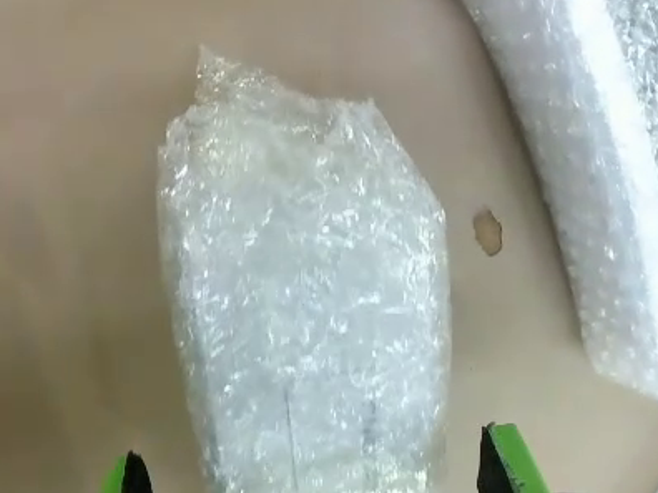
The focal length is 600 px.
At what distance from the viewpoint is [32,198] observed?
17.1 cm

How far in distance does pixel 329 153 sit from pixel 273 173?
11 millimetres

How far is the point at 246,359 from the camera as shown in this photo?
111 millimetres

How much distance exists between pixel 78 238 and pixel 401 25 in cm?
12.0

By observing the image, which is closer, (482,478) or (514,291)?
(482,478)

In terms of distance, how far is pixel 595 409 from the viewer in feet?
0.751

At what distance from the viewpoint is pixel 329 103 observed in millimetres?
175

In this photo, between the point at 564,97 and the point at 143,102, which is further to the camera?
the point at 143,102

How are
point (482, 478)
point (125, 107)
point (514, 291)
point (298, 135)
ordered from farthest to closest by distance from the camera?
point (514, 291), point (125, 107), point (482, 478), point (298, 135)

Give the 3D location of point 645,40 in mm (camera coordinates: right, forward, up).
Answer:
(83, 136, 54)

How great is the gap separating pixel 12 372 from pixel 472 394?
0.167 m

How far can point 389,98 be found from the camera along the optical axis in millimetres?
181

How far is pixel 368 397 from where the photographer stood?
11.6cm

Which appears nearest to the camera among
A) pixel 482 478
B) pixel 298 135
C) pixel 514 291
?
pixel 298 135

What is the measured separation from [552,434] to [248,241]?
0.179 meters

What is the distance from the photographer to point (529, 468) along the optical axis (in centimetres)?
11.6

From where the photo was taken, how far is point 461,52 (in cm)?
18.1

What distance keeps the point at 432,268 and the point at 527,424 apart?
5.56 inches

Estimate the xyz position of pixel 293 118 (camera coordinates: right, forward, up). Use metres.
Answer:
(-0.007, 0.114, 0.025)

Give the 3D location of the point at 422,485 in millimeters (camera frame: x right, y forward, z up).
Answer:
(21, 124, -52)

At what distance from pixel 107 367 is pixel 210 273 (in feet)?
0.341

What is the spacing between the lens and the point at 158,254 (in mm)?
183
